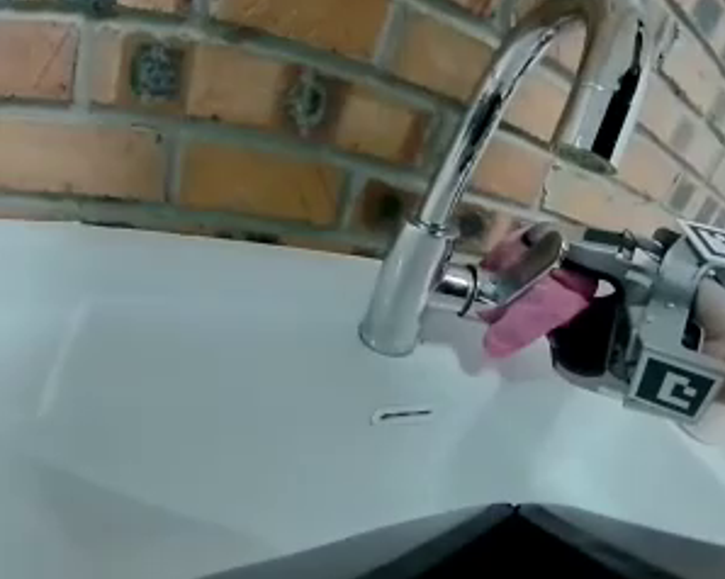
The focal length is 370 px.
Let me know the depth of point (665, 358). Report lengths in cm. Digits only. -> 15.6
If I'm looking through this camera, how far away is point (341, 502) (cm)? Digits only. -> 23.6
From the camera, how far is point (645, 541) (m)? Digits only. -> 0.053
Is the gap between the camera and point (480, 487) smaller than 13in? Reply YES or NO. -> YES.
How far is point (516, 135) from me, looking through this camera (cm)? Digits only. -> 28.3
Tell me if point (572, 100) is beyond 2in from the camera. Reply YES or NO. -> YES.
